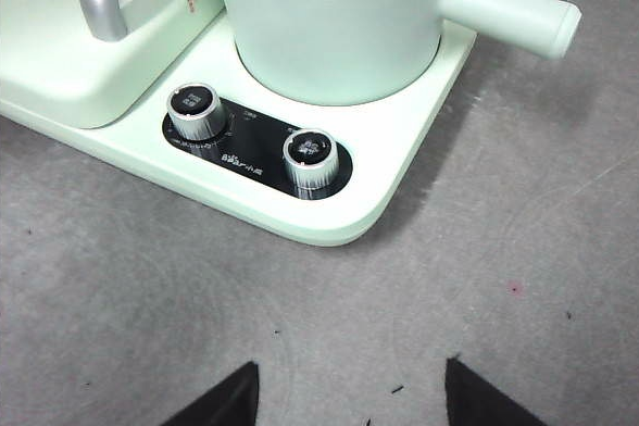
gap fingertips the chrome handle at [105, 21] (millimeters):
302
